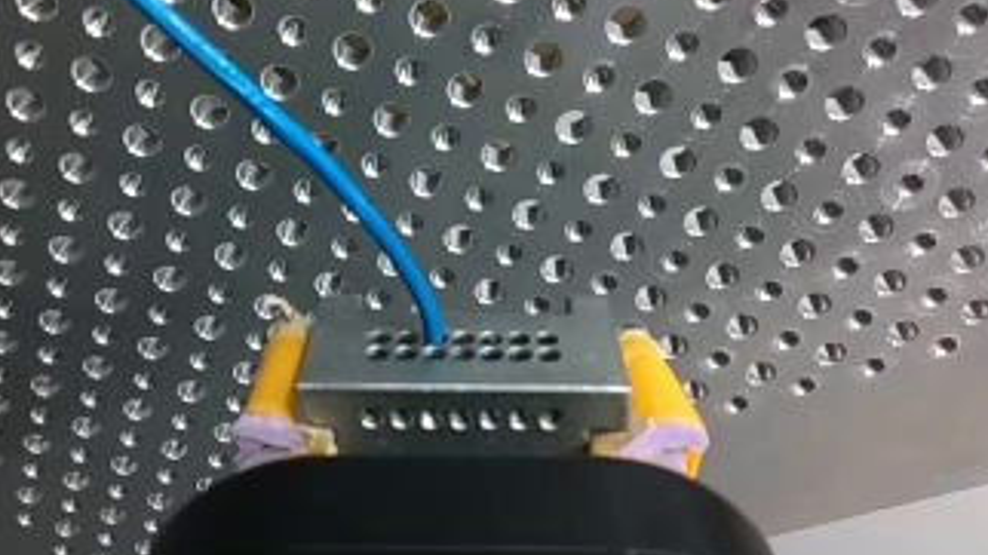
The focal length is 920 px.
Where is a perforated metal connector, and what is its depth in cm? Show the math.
Position in the image: (513, 390)
Opposite edges: (302, 377), (624, 377)
Size in the image = 624 - 302 = 322 px
Actual size: about 4.0 cm
Depth = focal length * actual size / size in the image = 920 * 4.0 / 322 = 11.4 cm
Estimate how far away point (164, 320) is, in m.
0.269
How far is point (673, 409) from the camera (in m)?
0.118
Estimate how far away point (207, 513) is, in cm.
8.3
